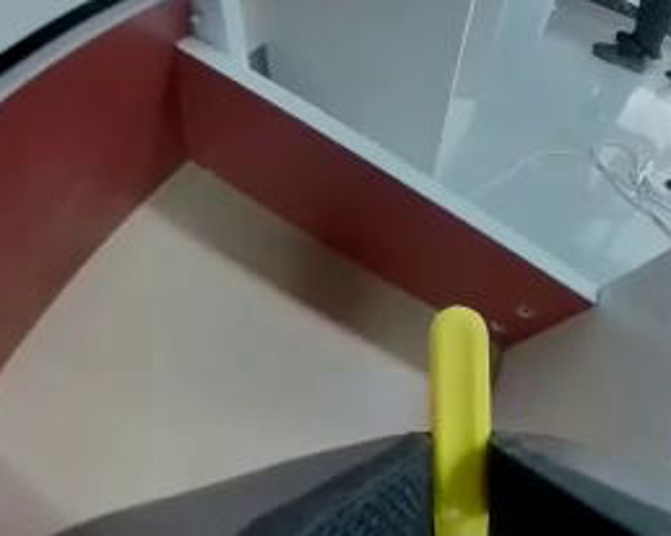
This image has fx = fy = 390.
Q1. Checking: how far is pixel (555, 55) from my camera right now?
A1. 1.35m.

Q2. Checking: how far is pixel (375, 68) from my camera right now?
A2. 0.75m.

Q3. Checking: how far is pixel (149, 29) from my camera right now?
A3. 0.18m.

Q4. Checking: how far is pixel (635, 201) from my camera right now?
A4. 0.91m.

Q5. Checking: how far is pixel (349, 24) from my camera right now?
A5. 0.70m.

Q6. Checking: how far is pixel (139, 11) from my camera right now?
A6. 0.17m.

